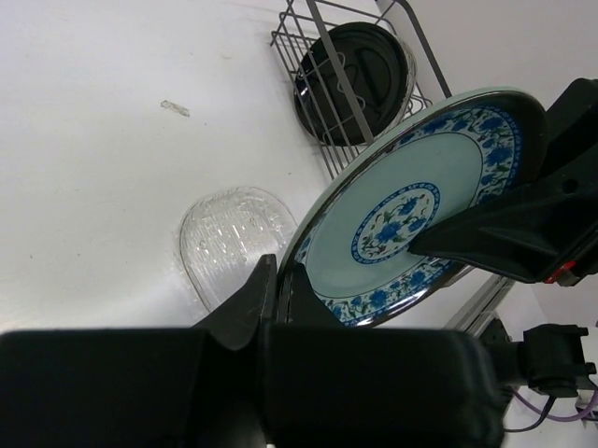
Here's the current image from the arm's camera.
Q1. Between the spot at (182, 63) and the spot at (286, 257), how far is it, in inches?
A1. 13.9 inches

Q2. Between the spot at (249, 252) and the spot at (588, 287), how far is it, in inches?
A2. 27.3 inches

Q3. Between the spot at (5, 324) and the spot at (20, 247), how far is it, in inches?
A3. 2.1 inches

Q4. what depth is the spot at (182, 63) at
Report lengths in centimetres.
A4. 40.4 centimetres

